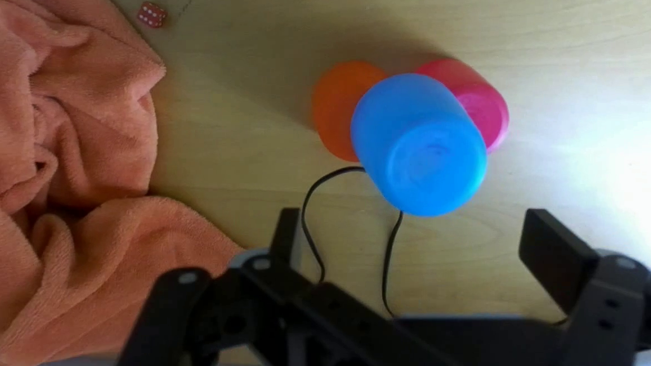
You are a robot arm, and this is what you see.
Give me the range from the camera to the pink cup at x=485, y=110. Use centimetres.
27 centimetres
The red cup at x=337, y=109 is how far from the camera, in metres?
0.28 metres
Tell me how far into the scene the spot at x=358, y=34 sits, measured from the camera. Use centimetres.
34 centimetres
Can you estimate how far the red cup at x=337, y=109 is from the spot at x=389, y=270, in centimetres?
21 centimetres
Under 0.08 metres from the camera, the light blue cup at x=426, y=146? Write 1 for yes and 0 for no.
0
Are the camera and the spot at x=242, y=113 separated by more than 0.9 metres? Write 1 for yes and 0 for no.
0
